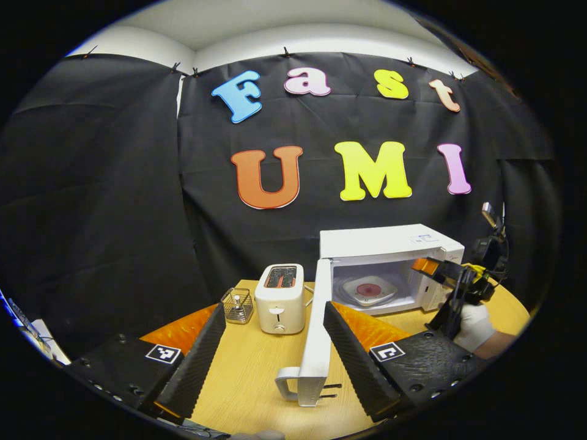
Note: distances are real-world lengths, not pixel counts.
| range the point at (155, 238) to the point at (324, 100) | 96.7 cm |
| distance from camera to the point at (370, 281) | 57.1 cm |
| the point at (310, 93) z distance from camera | 70.1 cm |
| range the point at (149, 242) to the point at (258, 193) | 49.0 cm |
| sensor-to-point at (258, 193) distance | 75.1 cm |
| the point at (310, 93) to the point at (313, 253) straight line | 80.9 cm |
